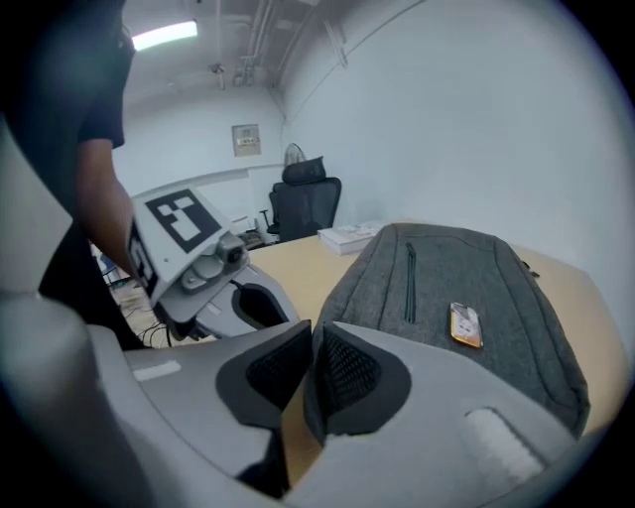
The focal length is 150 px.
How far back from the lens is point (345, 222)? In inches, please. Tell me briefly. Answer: In this image, the depth of point (345, 222) is roughly 55.0 inches.
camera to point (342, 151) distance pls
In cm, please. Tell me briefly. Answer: The z-distance from the camera to point (342, 151) is 114.6 centimeters.
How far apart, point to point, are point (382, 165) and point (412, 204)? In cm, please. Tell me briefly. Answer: From point (382, 165) to point (412, 204) it is 33.4 centimeters.
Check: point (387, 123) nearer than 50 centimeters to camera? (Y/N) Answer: N
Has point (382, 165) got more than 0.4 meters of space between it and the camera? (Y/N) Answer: Y
